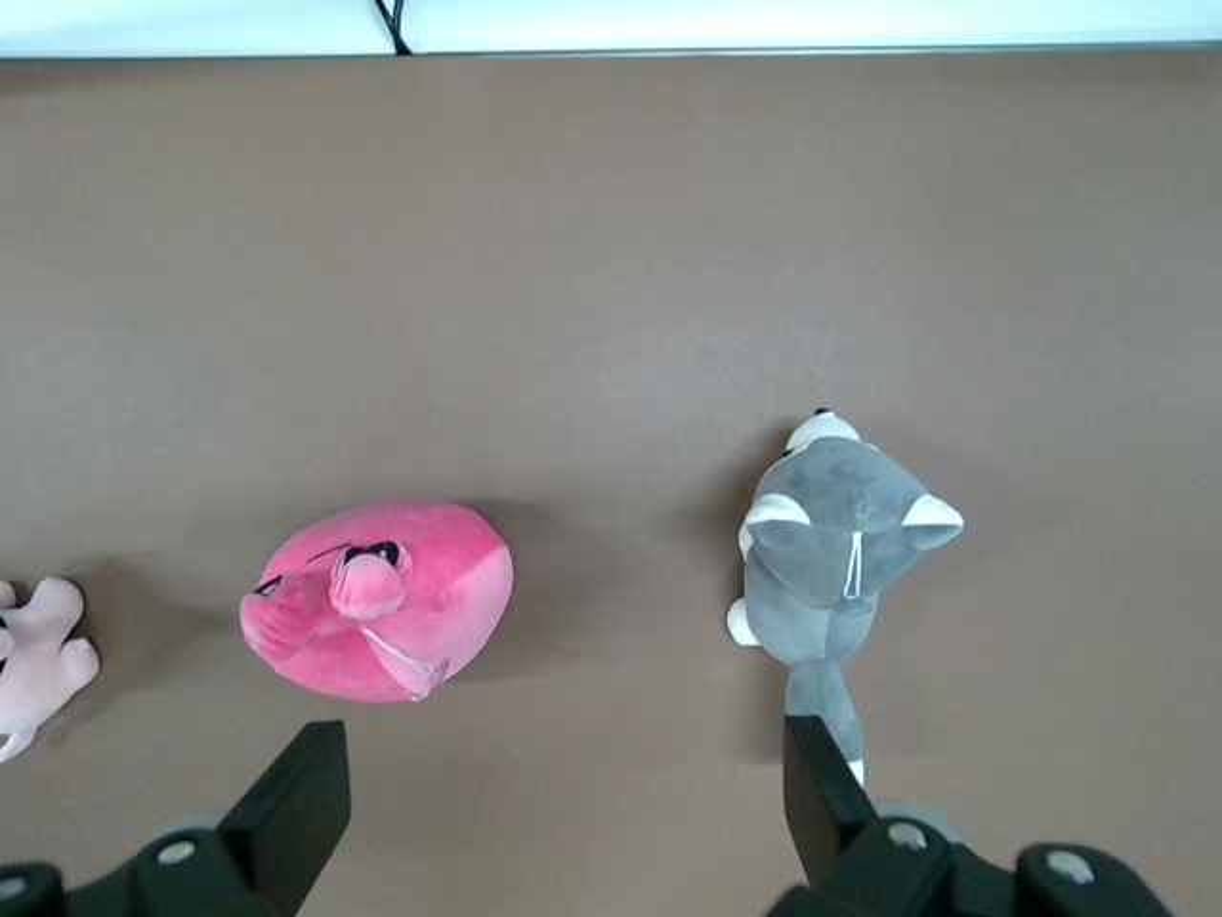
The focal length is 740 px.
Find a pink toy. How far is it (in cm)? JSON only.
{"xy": [384, 597], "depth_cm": 43.7}
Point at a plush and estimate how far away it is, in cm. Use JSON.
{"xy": [837, 524], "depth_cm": 47.0}
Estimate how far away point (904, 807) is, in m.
0.63
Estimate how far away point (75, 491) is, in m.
0.62
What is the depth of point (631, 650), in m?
0.63
